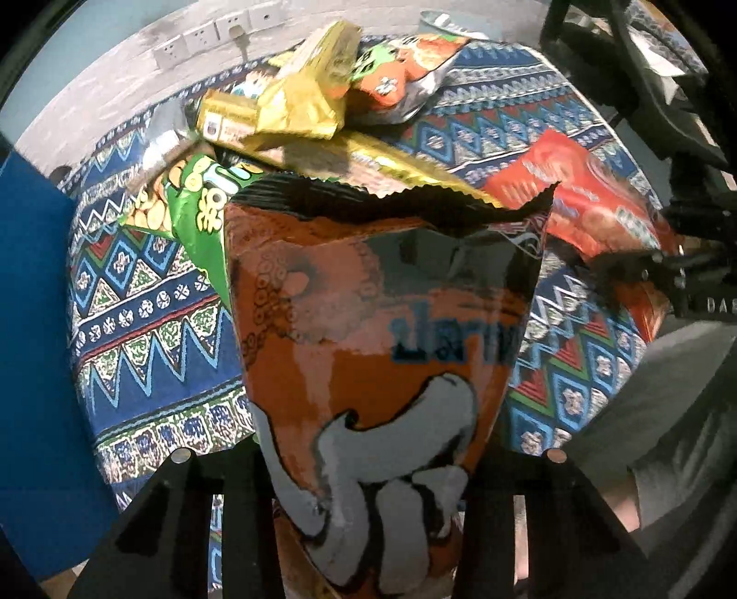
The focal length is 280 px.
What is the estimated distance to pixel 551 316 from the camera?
150 mm

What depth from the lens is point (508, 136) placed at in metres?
0.204

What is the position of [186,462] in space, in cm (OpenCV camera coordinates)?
(-5.3, 4.5, 6.2)

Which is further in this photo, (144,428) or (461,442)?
(144,428)

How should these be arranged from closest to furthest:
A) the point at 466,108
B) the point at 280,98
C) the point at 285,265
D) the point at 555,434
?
the point at 285,265 → the point at 280,98 → the point at 555,434 → the point at 466,108

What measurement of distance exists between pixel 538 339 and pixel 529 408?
43 millimetres

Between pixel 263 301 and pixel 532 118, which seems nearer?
pixel 263 301

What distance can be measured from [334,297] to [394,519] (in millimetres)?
52

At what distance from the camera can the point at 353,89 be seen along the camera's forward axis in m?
0.129

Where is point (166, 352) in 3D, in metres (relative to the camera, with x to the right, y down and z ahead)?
(-0.112, 0.023, 0.129)

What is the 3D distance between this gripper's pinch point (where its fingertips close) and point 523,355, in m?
0.089

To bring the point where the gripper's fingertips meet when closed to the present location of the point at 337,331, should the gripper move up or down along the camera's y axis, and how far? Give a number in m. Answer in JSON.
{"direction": "up", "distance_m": 0.031}

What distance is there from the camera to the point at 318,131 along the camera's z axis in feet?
0.332

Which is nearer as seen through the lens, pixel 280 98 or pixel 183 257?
pixel 280 98

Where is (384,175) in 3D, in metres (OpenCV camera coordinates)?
(0.009, -0.068, 0.132)

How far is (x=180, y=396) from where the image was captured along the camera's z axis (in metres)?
0.125

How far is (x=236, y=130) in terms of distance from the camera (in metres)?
0.139

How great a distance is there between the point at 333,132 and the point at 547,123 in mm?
269

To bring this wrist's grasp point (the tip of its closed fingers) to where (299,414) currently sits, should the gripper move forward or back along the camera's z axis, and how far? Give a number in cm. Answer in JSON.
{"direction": "back", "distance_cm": 7.5}

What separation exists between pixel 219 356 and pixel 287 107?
5.04 inches

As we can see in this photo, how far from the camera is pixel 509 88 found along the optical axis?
0.718 ft

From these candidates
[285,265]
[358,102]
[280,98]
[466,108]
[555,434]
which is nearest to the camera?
[285,265]

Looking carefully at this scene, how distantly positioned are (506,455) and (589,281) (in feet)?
0.544

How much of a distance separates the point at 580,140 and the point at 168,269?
15.92 inches

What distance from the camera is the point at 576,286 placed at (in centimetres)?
15.8

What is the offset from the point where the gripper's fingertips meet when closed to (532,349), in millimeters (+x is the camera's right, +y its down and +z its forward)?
(95, -13, 11)

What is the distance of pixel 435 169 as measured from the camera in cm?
13.6
